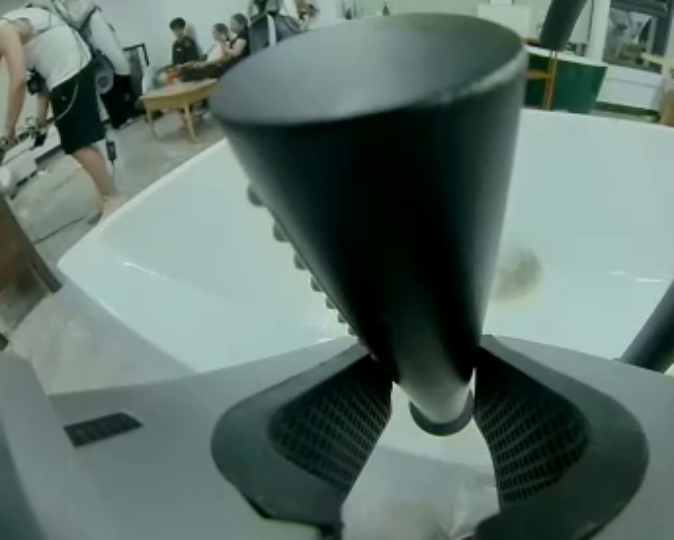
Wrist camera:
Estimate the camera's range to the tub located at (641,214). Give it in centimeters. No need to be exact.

I'd estimate 47 cm.

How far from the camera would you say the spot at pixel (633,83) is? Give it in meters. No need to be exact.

It's roughly 1.35 m from the lens.

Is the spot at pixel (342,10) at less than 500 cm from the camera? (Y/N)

Y

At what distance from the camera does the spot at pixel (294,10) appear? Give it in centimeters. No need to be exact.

About 194 cm from the camera.

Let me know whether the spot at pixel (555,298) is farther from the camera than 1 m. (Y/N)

N

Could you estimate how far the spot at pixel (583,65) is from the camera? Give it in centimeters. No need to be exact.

116 cm, roughly.

